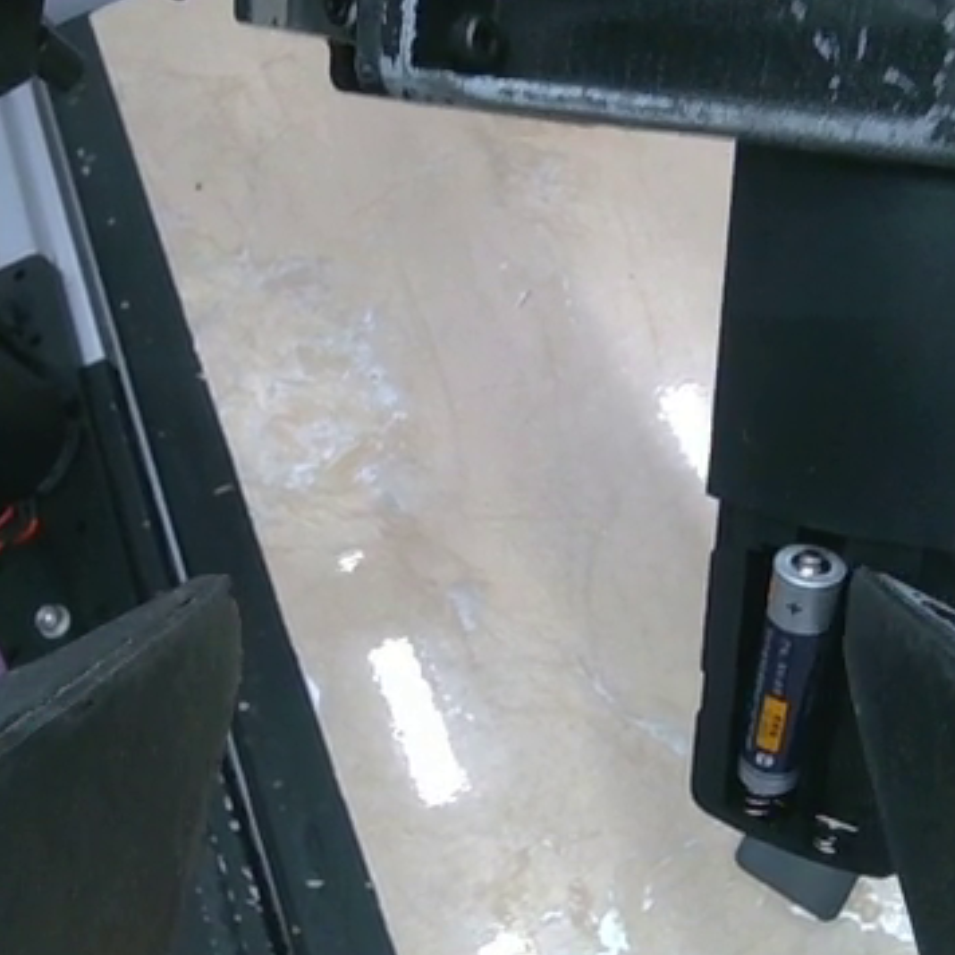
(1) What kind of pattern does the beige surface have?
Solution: It has a marble-like pattern with veins and whitish patches.
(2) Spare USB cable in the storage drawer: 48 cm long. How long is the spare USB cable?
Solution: The spare USB cable is 48 cm long.
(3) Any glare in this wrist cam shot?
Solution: Yes, there are bright blown-out reflections on the shiny beige surface.
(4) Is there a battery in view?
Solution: Yes, there is one at the lower right.
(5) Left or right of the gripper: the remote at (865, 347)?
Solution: right
